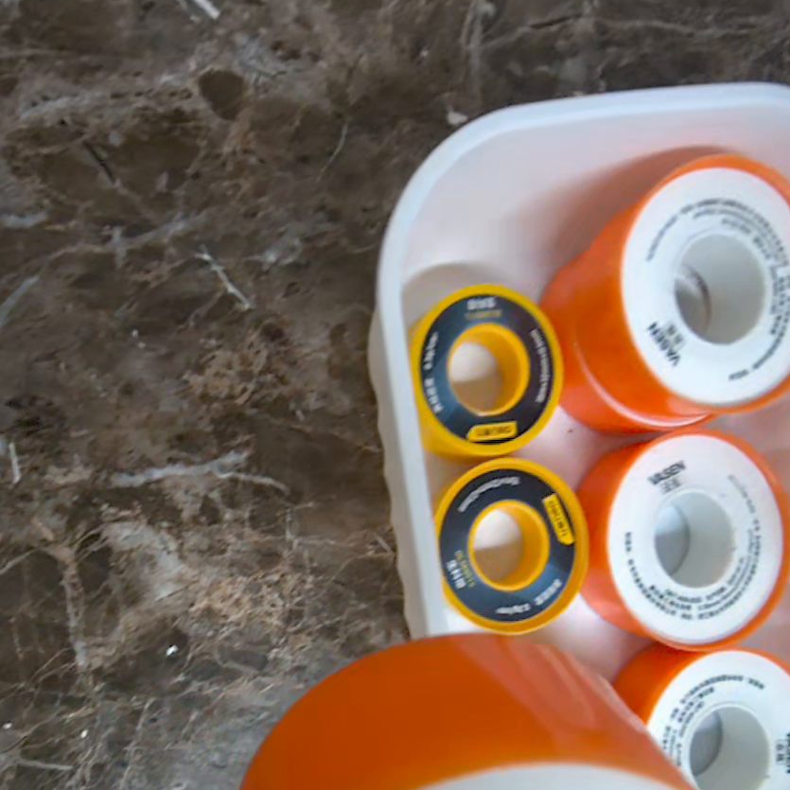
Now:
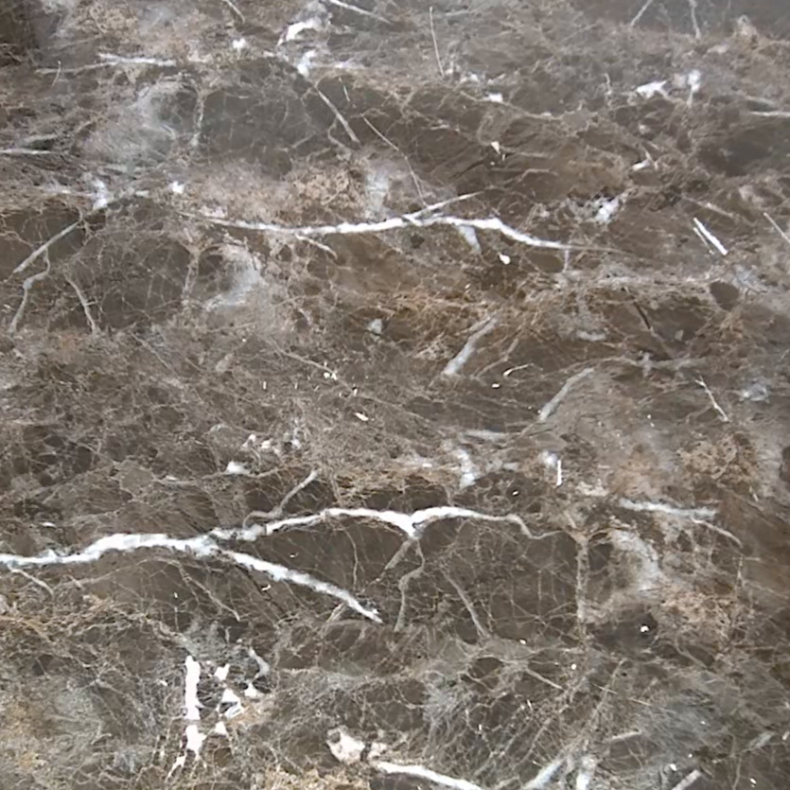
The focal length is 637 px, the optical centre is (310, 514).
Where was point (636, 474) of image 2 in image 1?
[128, 431]
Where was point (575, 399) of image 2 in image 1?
[19, 336]
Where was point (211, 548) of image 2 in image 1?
out of view
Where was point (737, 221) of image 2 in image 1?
out of view
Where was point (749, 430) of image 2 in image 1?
[282, 315]
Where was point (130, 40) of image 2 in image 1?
out of view
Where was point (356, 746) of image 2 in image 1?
out of view
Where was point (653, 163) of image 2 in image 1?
out of view
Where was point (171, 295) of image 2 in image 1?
out of view
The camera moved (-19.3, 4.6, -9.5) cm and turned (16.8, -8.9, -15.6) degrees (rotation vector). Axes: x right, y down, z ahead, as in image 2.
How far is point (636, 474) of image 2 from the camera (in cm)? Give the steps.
Match in image 1: (128, 431)
Lens distortion: small
With the camera's turn undone = (128, 431) rotated by (-16.8, 8.9, 15.6) degrees = (234, 585)
Disparity in x = 234 − 636 = -402 px
Pixels from centre = 234 − 310 = -76 px
Depth = (focal length × move right − pixels from centre × move ahead) ÷ disparity = (637 × (-19.3) − (-76) × (-9.5)) ÷ (-402) = (-12294.1 − 722) ÷ (-402) = -13016.1 ÷ (-402) = 32.4 cm
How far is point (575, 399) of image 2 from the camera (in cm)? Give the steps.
Match in image 1: (19, 336)
Lens distortion: small, but non-square pixels can throw off triangulation
Depth by eye ≈ 33.3 cm
